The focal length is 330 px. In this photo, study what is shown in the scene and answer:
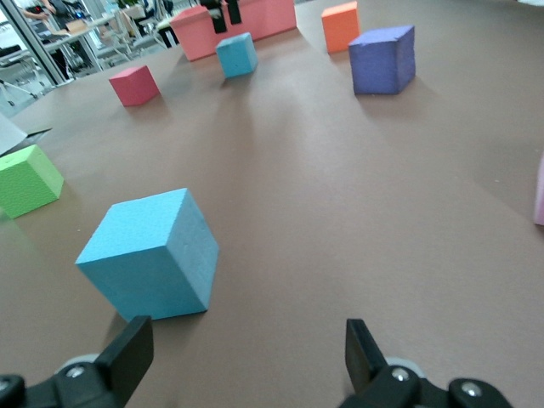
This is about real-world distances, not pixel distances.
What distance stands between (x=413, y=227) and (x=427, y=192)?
0.041 metres

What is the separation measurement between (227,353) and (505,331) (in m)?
0.148

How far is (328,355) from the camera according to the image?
0.176m

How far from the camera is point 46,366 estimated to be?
0.222 meters

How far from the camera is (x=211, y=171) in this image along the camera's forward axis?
377 millimetres

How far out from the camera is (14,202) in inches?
16.20

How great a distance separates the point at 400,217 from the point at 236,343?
144 mm

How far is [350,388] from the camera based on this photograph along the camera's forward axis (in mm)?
161

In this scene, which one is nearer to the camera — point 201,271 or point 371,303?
point 371,303

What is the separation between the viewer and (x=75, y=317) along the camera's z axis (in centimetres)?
25.2

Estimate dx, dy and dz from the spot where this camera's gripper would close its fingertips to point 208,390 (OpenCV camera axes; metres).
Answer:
(-0.025, 0.042, 0.015)

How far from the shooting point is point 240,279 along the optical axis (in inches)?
9.34

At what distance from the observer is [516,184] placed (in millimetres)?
235

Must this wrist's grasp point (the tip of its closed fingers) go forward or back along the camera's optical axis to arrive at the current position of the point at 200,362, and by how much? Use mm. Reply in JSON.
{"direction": "forward", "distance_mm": 30}

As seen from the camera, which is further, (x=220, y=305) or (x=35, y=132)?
(x=35, y=132)

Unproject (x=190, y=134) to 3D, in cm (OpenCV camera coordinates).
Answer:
(-12.2, -10.4, 48.2)

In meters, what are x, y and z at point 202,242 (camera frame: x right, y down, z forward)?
(-0.051, 0.027, 0.235)

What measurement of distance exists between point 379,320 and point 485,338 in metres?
0.051

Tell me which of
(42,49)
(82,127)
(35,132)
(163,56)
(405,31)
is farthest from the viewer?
(42,49)

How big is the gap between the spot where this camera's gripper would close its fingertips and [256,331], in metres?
0.041

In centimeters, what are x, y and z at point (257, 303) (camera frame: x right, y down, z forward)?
(-1.1, 6.5, 21.6)

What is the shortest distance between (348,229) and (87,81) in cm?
121.8

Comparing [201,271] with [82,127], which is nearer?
[201,271]

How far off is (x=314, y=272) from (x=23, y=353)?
0.719 ft

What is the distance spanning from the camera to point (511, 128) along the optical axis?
0.944 ft

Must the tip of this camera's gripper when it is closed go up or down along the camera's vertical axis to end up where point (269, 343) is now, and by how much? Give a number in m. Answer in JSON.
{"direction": "down", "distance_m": 0.021}

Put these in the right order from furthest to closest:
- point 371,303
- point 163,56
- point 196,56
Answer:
point 163,56 → point 196,56 → point 371,303
